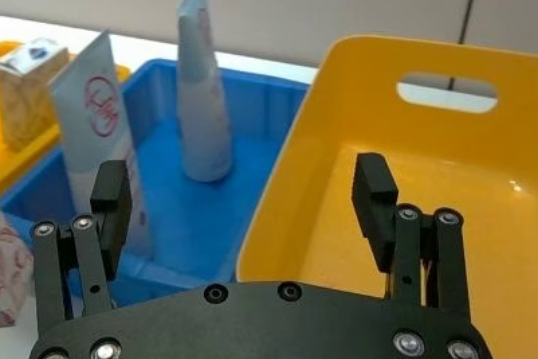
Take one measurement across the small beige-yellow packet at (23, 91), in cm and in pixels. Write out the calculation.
Real span ≈ 10.1 cm
Endpoints: (9, 146), (38, 37)
Span in pixels = √((38 - 9)² + (146 - 37)²) = 113 px
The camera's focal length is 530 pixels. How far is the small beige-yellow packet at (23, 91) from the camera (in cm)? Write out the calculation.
Distance from the camera = focal length · real span / span in pixels = 530 · 10.1 / 113 = 47.4 cm
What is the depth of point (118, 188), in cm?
15.8
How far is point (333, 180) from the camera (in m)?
0.425
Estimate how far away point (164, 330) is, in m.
0.112
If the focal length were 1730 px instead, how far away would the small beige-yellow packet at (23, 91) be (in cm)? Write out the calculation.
Distance from the camera = focal length · real span / span in pixels = 1730 · 10.1 / 113 = 154.6 cm
